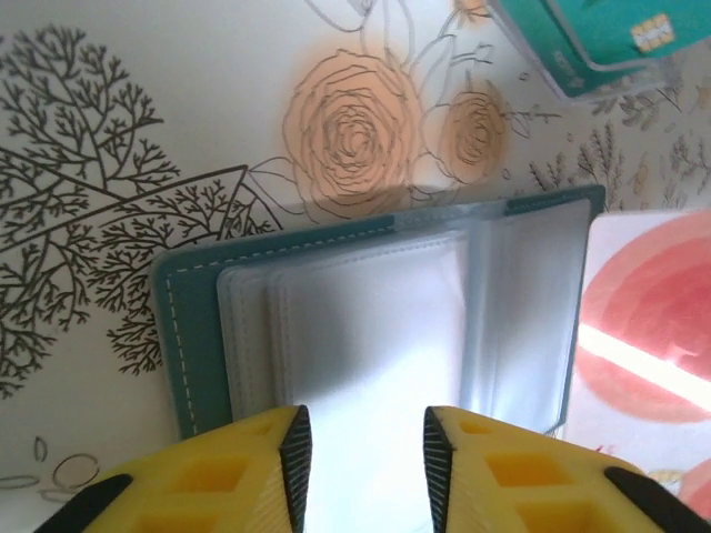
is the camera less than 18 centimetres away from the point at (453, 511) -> Yes
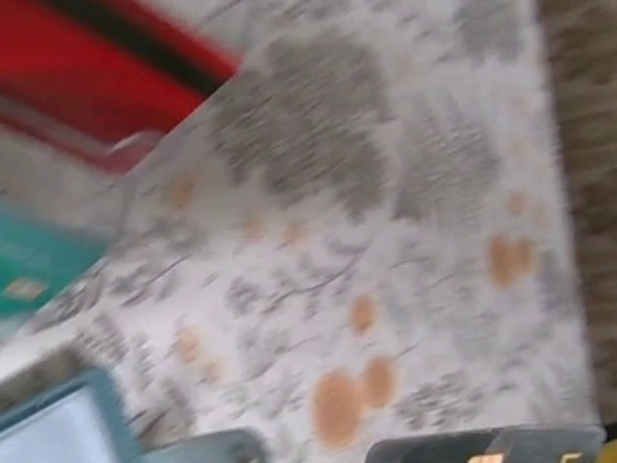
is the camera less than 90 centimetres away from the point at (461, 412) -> Yes
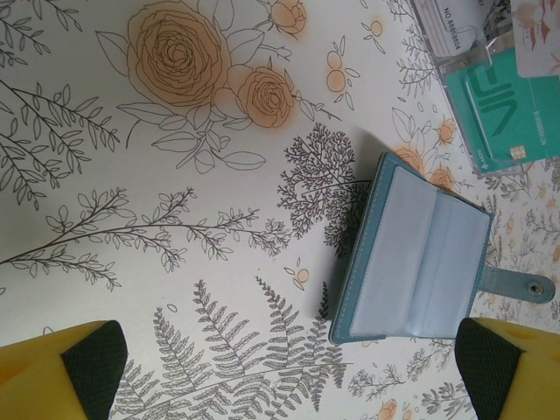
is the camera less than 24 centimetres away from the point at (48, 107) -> Yes
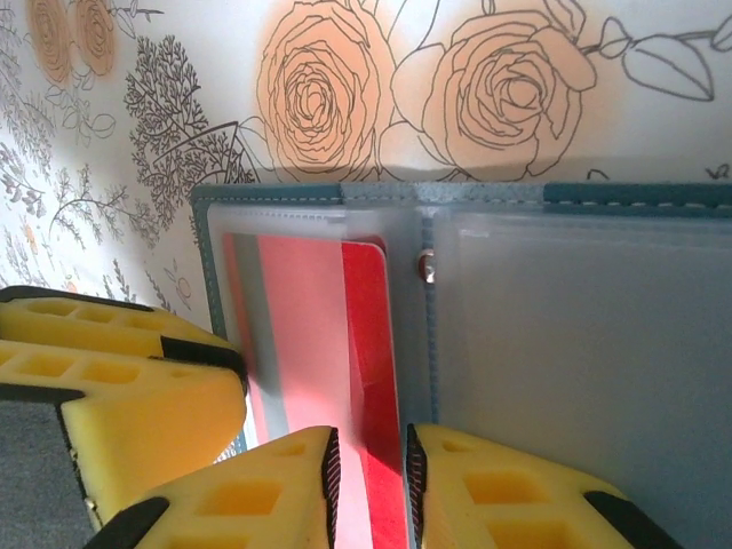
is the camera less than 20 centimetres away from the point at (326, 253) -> Yes
